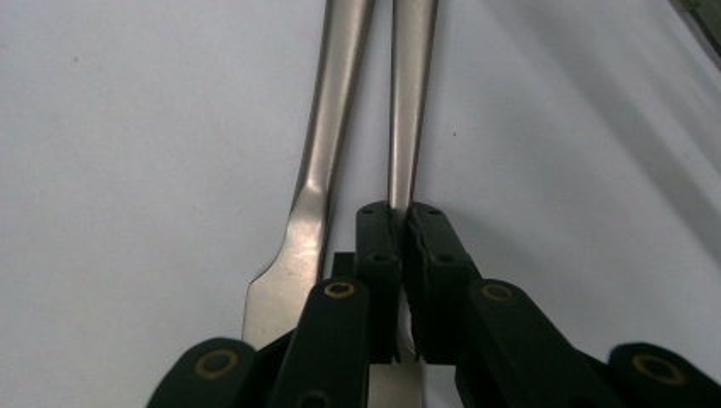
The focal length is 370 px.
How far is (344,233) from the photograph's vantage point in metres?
0.107

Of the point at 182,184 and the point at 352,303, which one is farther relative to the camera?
the point at 182,184

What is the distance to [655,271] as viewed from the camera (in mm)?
103

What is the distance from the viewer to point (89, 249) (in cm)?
11.3

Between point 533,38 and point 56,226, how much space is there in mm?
150

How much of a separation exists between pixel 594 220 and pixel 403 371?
67 mm

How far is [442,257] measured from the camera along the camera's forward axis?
7.3 cm

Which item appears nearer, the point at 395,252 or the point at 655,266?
the point at 395,252

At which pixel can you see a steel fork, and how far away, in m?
(410, 85), 0.101 m

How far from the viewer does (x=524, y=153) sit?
0.335ft

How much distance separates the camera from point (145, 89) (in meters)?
0.107

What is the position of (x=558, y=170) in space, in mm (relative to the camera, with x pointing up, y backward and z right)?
(9, -102, 55)

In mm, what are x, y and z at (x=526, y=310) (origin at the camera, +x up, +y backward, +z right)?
(-18, -62, 28)

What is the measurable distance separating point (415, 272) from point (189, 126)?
77 millimetres

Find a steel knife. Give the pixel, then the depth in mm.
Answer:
[335,111], 103 mm

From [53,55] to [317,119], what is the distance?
0.265 ft

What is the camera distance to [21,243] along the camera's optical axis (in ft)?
0.376

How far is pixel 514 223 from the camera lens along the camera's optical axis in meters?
0.104
